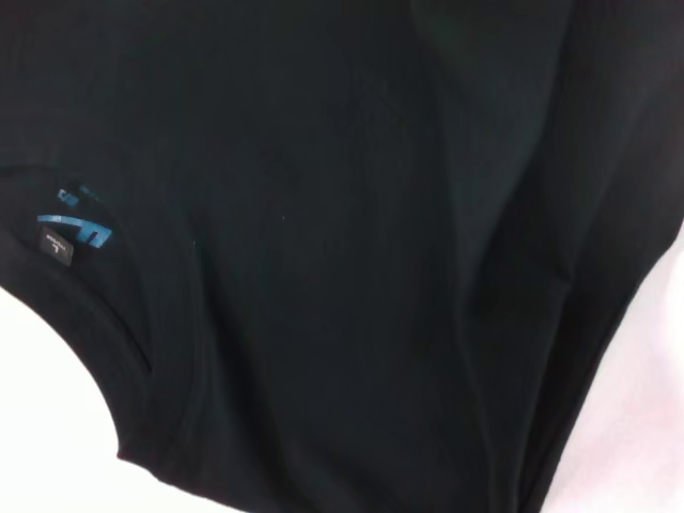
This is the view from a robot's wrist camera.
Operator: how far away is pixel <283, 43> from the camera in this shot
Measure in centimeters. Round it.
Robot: Roughly 26 cm.
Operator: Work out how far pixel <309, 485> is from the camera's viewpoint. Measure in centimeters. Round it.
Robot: Maybe 25 cm.
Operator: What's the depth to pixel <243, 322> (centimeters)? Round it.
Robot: 26 cm.
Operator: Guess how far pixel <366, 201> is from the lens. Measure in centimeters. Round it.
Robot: Around 24 cm.
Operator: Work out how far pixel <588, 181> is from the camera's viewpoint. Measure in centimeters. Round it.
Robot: I'd say 22 cm.
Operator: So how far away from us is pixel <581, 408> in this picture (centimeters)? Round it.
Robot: Estimated at 22 cm.
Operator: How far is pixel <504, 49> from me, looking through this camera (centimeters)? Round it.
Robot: I'd say 22 cm.
